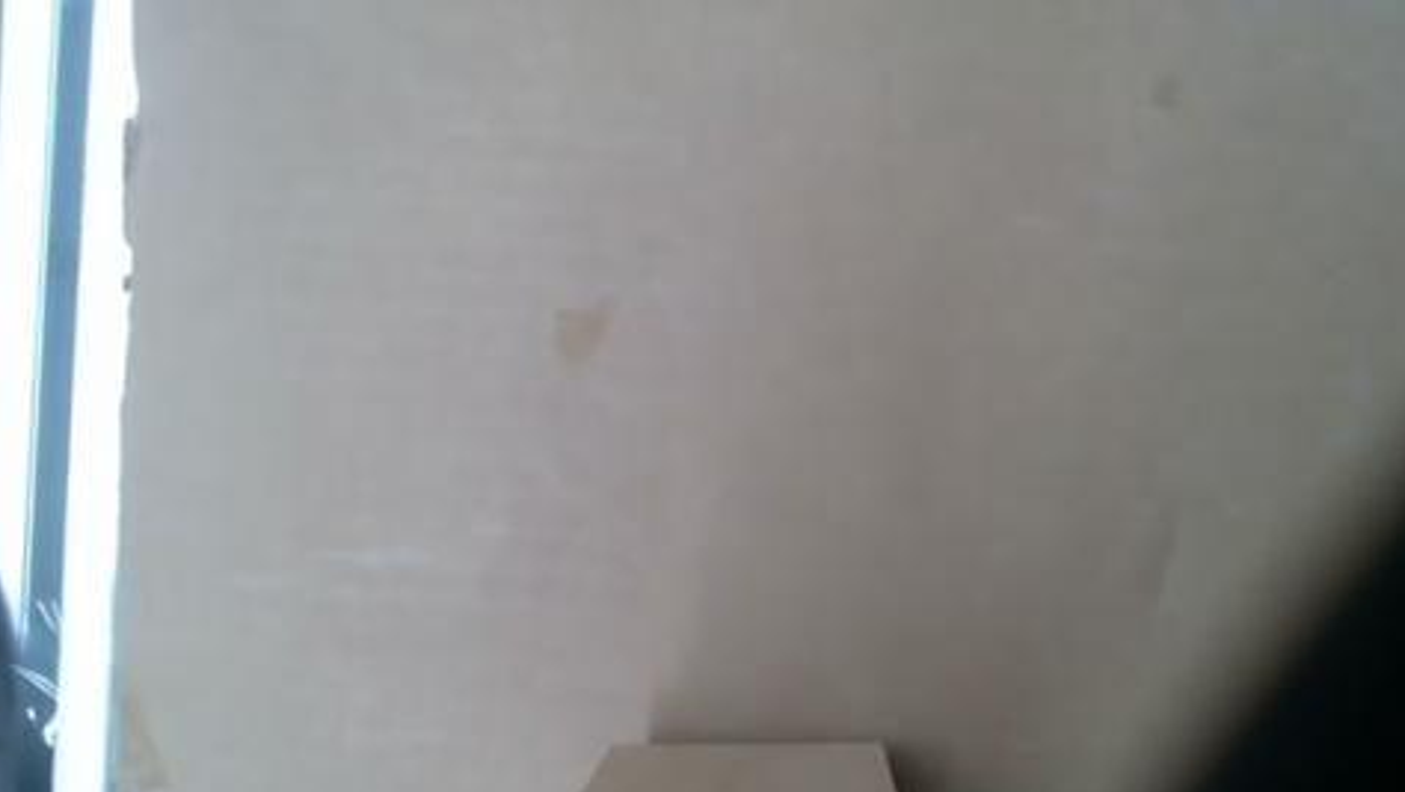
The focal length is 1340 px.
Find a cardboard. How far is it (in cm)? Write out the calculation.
Location: (792, 372)
Edges: (123, 533), (1356, 533)
Apparent size = 1356 - 123 = 1233 px
Actual size ≈ 27.1 cm
Distance from the camera = focal length * actual size / apparent size = 1340 * 27.1 / 1233 = 29.5 cm
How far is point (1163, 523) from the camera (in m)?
0.285
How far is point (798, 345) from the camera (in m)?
0.290
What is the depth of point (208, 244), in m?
0.301
